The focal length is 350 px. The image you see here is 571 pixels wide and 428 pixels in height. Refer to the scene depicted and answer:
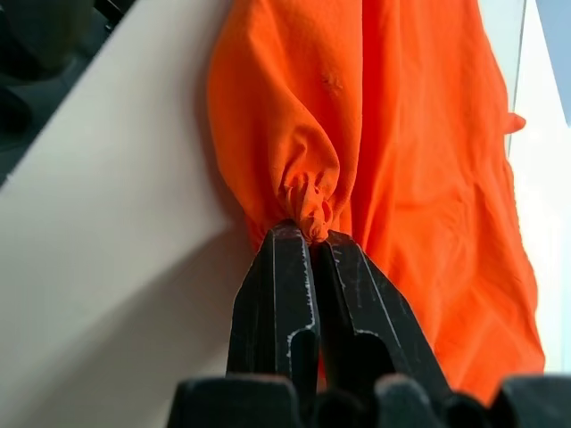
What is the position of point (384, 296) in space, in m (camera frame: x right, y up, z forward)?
(0.019, -0.015, 0.066)

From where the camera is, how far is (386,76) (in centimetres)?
12.0

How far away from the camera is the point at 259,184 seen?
0.093 meters

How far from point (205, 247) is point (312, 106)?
2.03 inches

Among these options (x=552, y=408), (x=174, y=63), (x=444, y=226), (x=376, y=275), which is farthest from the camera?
(x=444, y=226)

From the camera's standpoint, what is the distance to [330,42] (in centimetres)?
9.1

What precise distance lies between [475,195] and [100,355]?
211 millimetres

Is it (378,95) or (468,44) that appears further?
(468,44)

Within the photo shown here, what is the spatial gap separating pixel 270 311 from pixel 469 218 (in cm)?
18.3

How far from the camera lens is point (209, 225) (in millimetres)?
107

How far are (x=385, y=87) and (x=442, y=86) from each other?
9.5 centimetres

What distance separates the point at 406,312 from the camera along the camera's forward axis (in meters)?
0.064

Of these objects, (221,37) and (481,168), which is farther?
(481,168)

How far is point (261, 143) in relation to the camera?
0.090m

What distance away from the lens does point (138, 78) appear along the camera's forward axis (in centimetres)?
9.5

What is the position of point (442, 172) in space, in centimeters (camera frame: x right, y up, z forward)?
(8.3, 2.1, 18.2)

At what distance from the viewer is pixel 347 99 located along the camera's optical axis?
0.094m

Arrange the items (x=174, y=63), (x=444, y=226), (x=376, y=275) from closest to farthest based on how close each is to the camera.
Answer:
(x=376, y=275) < (x=174, y=63) < (x=444, y=226)

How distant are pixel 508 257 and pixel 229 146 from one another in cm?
20.4

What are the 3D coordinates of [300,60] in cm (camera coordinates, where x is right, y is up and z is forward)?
(0.5, 4.0, 9.0)

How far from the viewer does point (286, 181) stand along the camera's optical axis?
3.48 inches
